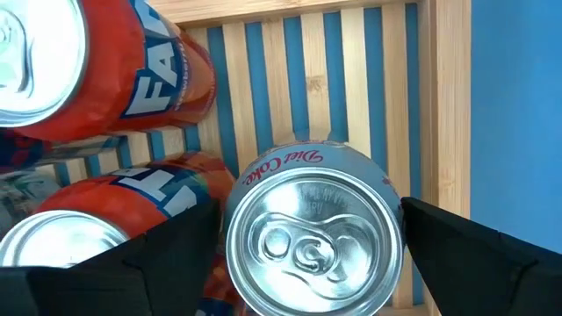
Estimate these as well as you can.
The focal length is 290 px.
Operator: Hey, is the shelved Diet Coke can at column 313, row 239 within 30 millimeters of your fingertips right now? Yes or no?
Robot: Yes.
